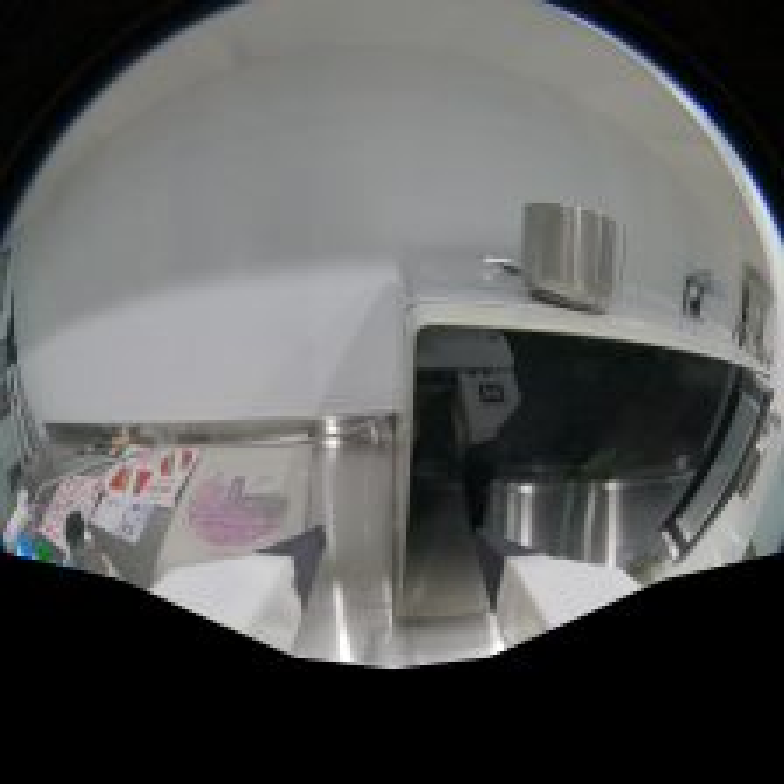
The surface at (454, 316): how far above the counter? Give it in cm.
29.4cm.
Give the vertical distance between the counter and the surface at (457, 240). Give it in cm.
33.5cm.
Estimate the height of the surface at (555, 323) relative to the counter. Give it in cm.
29.4cm.
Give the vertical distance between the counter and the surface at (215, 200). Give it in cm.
43.1cm.
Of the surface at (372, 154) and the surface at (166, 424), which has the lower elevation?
The surface at (166, 424).
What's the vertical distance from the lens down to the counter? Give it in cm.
32.1cm.
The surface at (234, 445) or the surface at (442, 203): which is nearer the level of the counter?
The surface at (234, 445).
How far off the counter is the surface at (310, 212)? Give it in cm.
38.1cm.
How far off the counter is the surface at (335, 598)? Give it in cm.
0.0cm.
